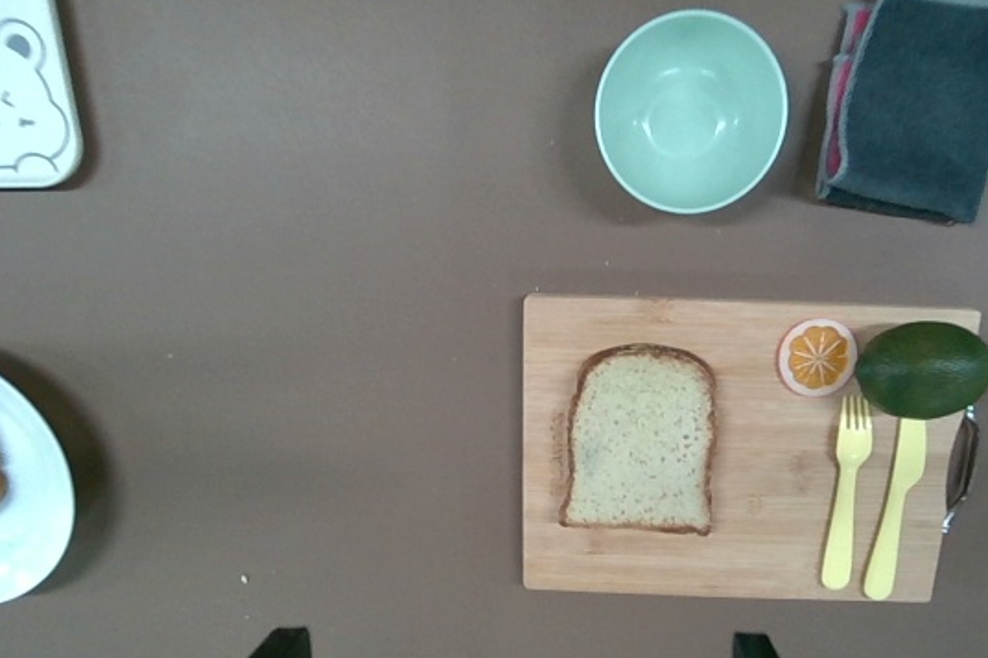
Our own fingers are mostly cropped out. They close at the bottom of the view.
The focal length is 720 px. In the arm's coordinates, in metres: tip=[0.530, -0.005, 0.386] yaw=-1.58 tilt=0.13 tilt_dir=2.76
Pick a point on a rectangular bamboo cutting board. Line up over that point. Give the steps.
Rectangular bamboo cutting board: at (745, 552)
Spot straight below the gripper: (580, 351)
Error right in the picture: about 0.131 m
Error up in the picture: about -0.164 m
Picture right, in the arm's axes = (cos(yaw), sin(yaw)) = (cos(-1.58), sin(-1.58)) = (-0.009, -1.000)
Picture up, in the arm's axes = (-sin(yaw), cos(yaw)) = (1.000, -0.009)
Move = error right * picture right + error up * picture up = 0.131 * (-0.009, -1.000) + (-0.164) * (1.000, -0.009) = (-0.165, -0.130) m
New position = tip + move = (0.530, -0.005) + (-0.165, -0.130) = (0.365, -0.135) m
Length of the move = sqrt((-0.165)^2 + (-0.130)^2) = 0.210 m
Lined up to begin with (within 0.02 m)? 0.210 >= 0.02, so no
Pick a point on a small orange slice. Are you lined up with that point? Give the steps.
Small orange slice: at (817, 354)
Spot straight below the gripper: (580, 351)
Error right in the picture: about 0.173 m
Error up in the picture: about -0.001 m
Picture right, in the arm's axes = (cos(yaw), sin(yaw)) = (cos(-1.58), sin(-1.58)) = (-0.009, -1.000)
Picture up, in the arm's axes = (-sin(yaw), cos(yaw)) = (1.000, -0.009)
Move = error right * picture right + error up * picture up = 0.173 * (-0.009, -1.000) + (-0.001) * (1.000, -0.009) = (-0.003, -0.173) m
New position = tip + move = (0.530, -0.005) + (-0.003, -0.173) = (0.527, -0.178) m
Length of the move = sqrt((-0.003)^2 + (-0.173)^2) = 0.173 m
Lined up (within 0.02 m)? 0.173 >= 0.02, so no
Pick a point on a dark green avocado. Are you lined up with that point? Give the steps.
Dark green avocado: at (924, 369)
Spot straight below the gripper: (580, 351)
Error right in the picture: about 0.227 m
Error up in the picture: about -0.001 m
Picture right, in the arm's axes = (cos(yaw), sin(yaw)) = (cos(-1.58), sin(-1.58)) = (-0.009, -1.000)
Picture up, in the arm's axes = (-sin(yaw), cos(yaw)) = (1.000, -0.009)
Move = error right * picture right + error up * picture up = 0.227 * (-0.009, -1.000) + (-0.001) * (1.000, -0.009) = (-0.003, -0.227) m
New position = tip + move = (0.530, -0.005) + (-0.003, -0.227) = (0.527, -0.232) m
Length of the move = sqrt((-0.003)^2 + (-0.227)^2) = 0.227 m
Lined up (within 0.02 m)? 0.227 >= 0.02, so no
